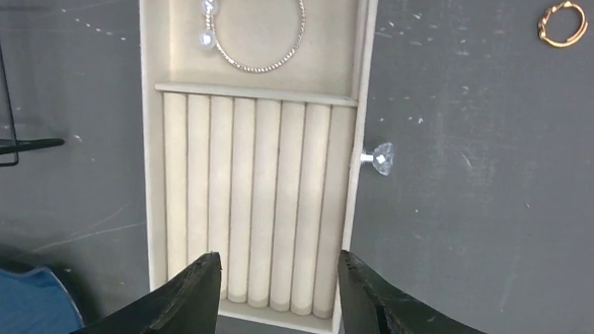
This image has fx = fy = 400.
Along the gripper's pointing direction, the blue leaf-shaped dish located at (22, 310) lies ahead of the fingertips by 7.0 cm.
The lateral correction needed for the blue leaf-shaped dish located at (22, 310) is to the left.
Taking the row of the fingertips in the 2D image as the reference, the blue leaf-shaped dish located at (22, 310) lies below it.
